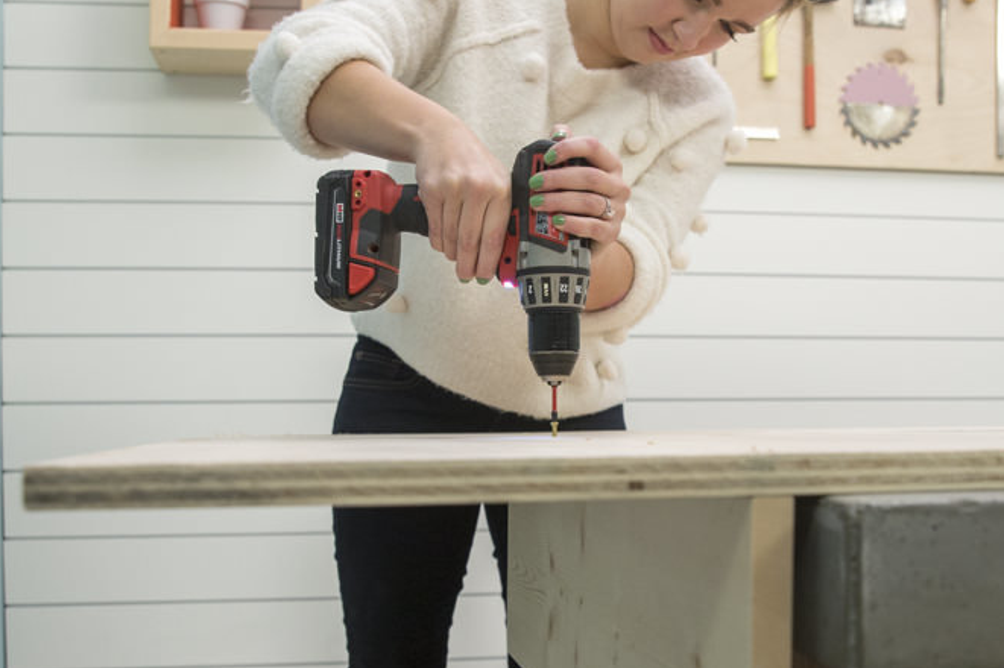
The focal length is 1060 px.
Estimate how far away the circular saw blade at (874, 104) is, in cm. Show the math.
Edges: (880, 60), (880, 148)
Real span ≈ 17.6 cm
Span in pixels = 148 - 60 = 88 px
Depth = focal length · real span / span in pixels = 1060 · 17.6 / 88 = 212.0 cm
